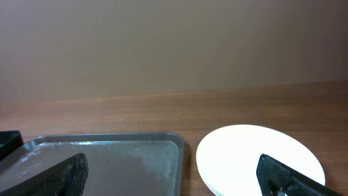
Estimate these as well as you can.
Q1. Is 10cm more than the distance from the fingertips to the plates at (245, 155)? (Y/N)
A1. N.

